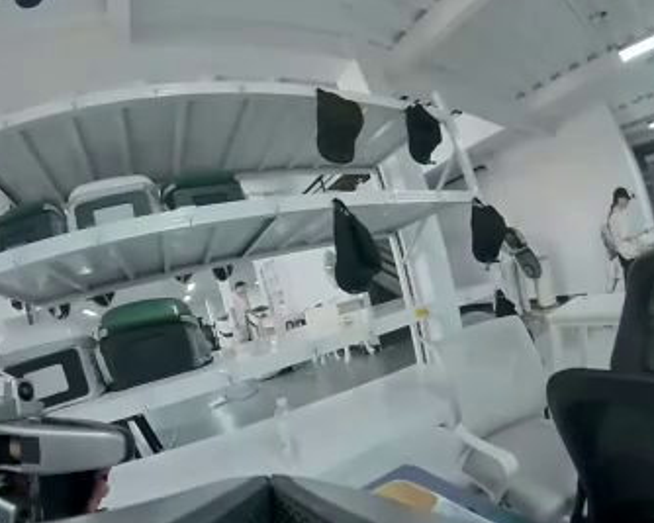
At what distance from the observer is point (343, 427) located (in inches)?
40.01

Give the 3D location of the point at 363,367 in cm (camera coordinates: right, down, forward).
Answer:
(48.1, 130.0, 353.3)

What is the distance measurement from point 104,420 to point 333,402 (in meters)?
1.07

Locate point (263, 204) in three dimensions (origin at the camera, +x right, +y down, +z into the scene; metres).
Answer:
(-0.176, -0.164, 0.834)

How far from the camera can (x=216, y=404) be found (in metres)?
3.08

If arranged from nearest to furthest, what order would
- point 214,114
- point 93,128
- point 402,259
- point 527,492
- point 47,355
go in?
1. point 47,355
2. point 527,492
3. point 93,128
4. point 214,114
5. point 402,259

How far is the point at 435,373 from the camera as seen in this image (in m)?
1.52

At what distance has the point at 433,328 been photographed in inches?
69.77

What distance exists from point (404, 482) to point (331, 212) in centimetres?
82.6

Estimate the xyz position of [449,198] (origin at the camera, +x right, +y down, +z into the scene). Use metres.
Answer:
(0.523, -0.278, 1.277)

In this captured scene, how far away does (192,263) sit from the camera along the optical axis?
1.24m

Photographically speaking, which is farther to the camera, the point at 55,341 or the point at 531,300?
the point at 531,300

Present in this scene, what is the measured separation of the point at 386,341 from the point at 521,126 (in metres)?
3.54

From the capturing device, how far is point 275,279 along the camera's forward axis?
5.05 meters

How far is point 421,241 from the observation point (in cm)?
182.0

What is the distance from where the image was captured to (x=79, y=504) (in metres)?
0.13

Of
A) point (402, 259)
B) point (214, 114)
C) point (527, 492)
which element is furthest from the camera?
point (402, 259)

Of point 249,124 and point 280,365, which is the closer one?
point 280,365

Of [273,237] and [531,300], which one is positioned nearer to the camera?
[273,237]

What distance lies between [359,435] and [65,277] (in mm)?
1173

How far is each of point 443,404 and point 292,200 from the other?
3.121 ft

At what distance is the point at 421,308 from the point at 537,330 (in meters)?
3.68

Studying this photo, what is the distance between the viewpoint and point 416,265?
184.2cm
